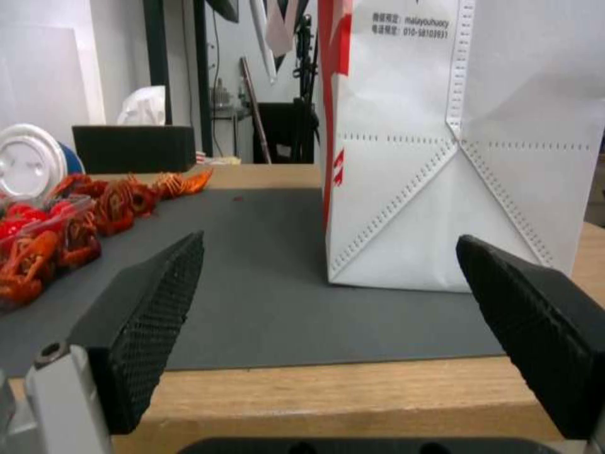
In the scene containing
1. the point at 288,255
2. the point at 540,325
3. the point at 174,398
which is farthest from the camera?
the point at 288,255

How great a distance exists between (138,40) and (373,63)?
2.989 ft

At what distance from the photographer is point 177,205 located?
0.465m

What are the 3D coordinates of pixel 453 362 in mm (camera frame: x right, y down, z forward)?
(88, 59, 180)

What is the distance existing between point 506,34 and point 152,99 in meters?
0.706

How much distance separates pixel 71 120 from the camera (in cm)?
71.8

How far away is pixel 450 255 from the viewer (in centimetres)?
22.6

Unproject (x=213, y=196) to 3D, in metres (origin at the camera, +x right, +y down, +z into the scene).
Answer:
(-0.150, -0.041, 0.513)

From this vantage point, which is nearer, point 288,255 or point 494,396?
point 494,396

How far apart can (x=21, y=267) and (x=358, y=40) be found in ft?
0.932

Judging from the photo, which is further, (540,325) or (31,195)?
(31,195)

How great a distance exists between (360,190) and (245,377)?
119mm

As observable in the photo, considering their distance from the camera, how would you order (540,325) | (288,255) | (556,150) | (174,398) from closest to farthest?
(540,325) → (174,398) → (556,150) → (288,255)

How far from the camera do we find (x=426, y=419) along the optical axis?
15.4 cm

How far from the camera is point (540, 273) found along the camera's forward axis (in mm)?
90

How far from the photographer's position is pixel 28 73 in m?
0.688

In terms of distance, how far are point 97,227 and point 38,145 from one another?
162 millimetres

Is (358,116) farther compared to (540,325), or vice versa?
(358,116)

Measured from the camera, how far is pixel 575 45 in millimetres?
183

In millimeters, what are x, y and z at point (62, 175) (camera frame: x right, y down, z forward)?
(-340, -56, 427)

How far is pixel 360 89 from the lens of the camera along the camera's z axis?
0.200 metres

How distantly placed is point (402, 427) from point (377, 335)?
0.160 feet

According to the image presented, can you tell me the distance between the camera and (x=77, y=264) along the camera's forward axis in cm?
29.2
